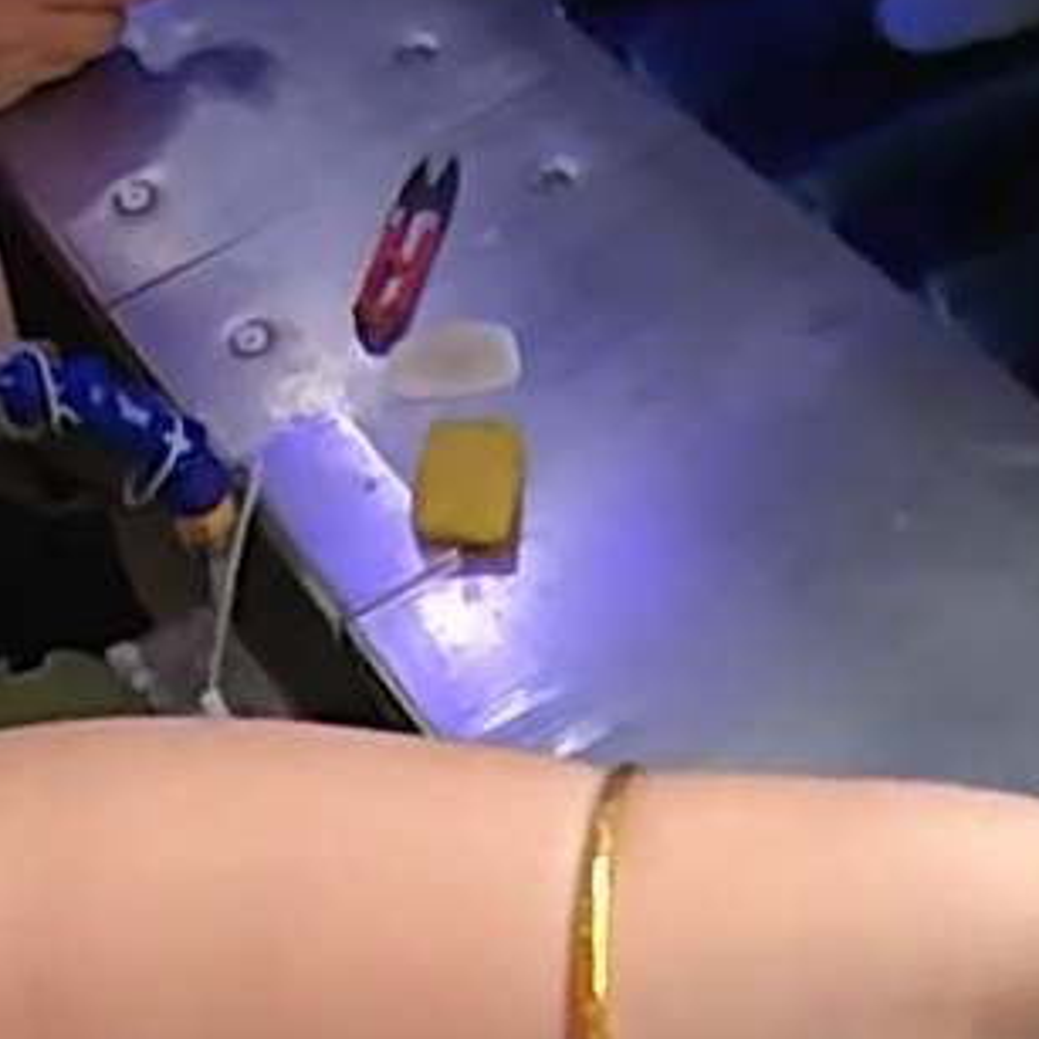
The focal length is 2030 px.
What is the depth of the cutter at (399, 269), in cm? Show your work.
Opposite edges: (440, 155), (367, 356)
Physical size parallel to the image plane ≈ 8.3 cm
Size in pixels = √((440 − 367)² + (356 − 155)²) = 214 px
Depth = focal length × physical size ÷ size in pixels = 2030 × 8.3 ÷ 214 = 78.7 cm
